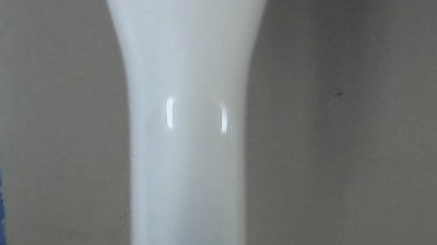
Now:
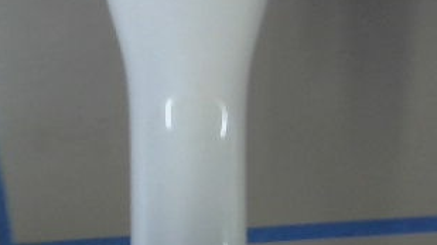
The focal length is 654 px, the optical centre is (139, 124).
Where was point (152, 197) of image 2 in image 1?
moved
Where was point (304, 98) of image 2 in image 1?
[335, 204]
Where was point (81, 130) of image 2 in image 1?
[98, 227]
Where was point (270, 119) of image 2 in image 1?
[298, 223]
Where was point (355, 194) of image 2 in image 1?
out of view
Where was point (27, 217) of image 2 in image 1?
out of view
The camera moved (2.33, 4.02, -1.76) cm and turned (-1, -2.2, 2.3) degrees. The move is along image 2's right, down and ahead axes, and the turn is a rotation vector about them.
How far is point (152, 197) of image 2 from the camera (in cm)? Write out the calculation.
Match in image 1: it moved, so can't triangulate
Depth by eye ~ 12.2 cm
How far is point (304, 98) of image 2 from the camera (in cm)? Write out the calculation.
Match in image 1: (335, 204)
Lens distortion: small
With the camera's turn undone = (335, 204) rotated by (1, 2.2, -2.3) degrees = (365, 185)
Parallax in y = 185 - 98 = 87 px
Pixels from centre = 185 - 124 = 61 px
Depth = (focal length * move down - pixels from centre * move ahead) / parallax = (654 * 4.02 - 61 * (-1.76)) / 87 = (2629.08 - (-107.36)) / 87 = 2736.44 / 87 = 31.5 cm
